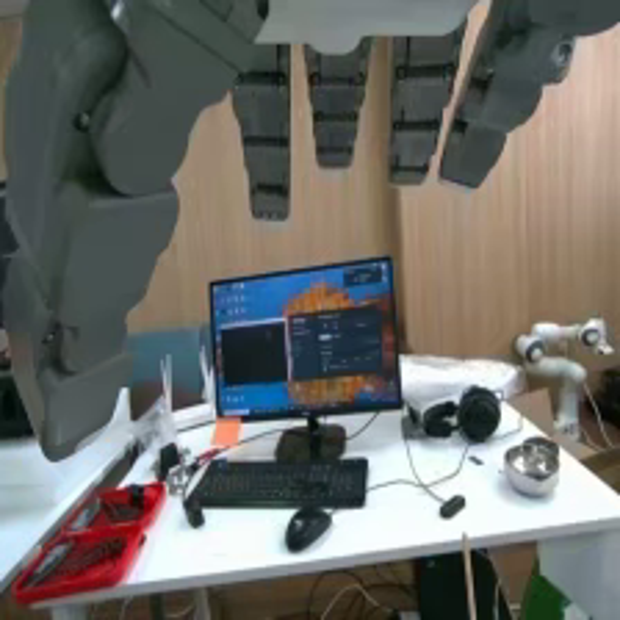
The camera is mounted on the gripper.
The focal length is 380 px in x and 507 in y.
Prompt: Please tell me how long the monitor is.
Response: around 53.9 cm

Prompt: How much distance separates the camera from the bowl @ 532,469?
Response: around 81.0 cm

